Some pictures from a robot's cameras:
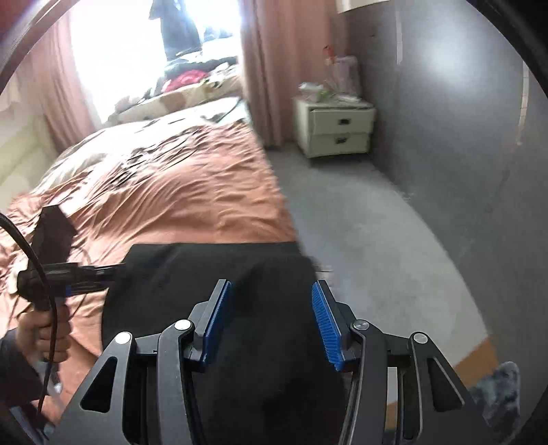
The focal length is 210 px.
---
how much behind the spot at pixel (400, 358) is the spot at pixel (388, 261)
The gap is 80.5 centimeters.
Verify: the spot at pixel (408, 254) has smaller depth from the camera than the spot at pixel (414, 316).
No
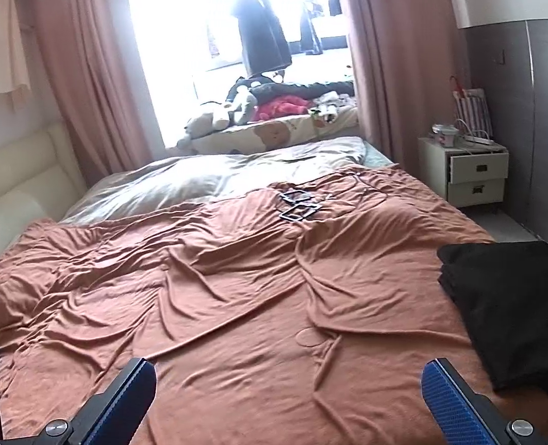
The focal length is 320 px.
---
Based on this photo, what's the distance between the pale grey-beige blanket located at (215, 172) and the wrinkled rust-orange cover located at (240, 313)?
The distance is about 69.9 centimeters.
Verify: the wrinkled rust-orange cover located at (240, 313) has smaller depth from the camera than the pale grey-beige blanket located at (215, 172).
Yes
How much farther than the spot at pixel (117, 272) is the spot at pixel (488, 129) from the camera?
Something like 53.4 centimeters.
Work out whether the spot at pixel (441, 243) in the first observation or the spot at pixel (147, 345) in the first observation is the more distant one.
The spot at pixel (441, 243) in the first observation is the farther one.
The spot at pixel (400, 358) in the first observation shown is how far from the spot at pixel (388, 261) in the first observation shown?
About 94.2 centimeters apart.
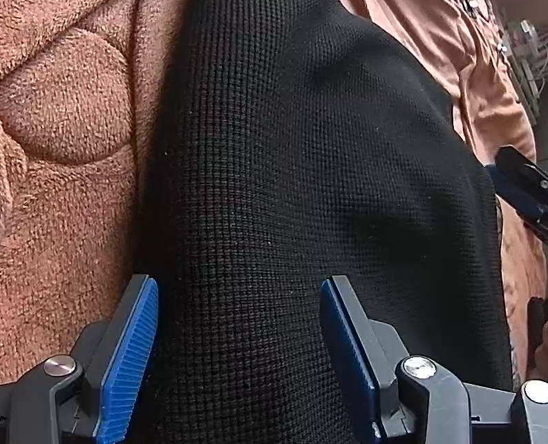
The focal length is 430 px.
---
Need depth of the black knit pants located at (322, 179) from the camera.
Roughly 15.9 centimeters.
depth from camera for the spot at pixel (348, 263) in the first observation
The spot at pixel (348, 263) in the first observation sits about 87.8 centimeters away.
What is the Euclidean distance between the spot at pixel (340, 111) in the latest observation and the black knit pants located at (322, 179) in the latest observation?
It comes to 3.6 centimeters.
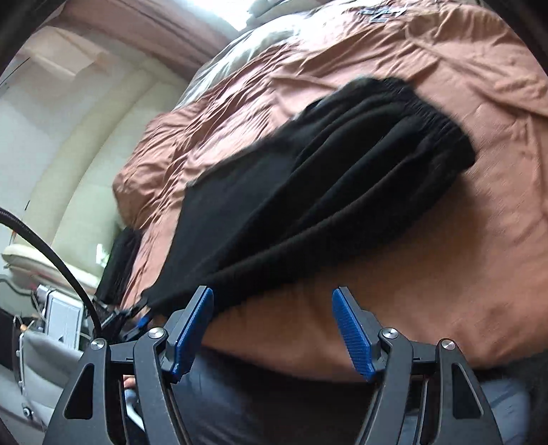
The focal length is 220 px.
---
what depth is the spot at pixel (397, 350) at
It's roughly 6.2 centimeters from the lens.
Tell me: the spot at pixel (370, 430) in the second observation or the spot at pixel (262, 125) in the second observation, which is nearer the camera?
The spot at pixel (370, 430) in the second observation is nearer the lens.
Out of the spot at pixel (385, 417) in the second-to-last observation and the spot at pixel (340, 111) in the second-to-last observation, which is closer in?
the spot at pixel (385, 417) in the second-to-last observation
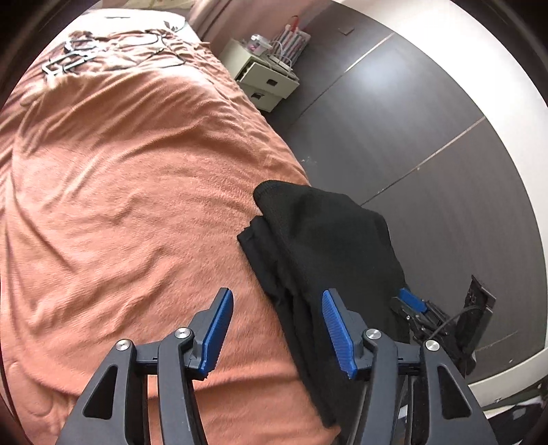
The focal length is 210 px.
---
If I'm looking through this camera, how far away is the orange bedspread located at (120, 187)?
I'd say 17.2 centimeters.
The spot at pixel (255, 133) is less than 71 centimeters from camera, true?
Yes
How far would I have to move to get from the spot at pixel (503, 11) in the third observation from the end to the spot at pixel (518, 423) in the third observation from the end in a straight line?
Around 186.9 centimeters.
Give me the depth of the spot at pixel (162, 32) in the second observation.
Maybe 142.9 centimeters.
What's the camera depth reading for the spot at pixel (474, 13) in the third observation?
I'd estimate 58.2 centimeters.
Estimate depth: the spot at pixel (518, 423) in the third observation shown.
It's 6.6 centimeters away.
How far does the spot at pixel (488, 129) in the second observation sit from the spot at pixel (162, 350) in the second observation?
The distance is about 148.2 centimeters.
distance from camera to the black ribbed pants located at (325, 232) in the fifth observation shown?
22.8 centimeters or so.
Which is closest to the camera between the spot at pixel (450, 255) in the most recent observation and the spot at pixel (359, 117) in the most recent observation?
The spot at pixel (450, 255) in the most recent observation is closer to the camera.
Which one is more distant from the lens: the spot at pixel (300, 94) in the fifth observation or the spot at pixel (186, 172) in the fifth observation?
Looks like the spot at pixel (300, 94) in the fifth observation.
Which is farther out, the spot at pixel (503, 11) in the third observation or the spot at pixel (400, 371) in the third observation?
The spot at pixel (503, 11) in the third observation, it's more distant.
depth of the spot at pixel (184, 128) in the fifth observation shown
It's about 24.7 centimeters away.
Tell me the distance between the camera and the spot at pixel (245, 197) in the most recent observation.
Around 27.6 centimeters.
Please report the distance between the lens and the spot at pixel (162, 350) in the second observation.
Estimated at 39.4 centimeters.
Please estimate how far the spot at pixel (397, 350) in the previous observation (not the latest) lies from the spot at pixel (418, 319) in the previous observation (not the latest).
Estimated: 9.0 centimeters.
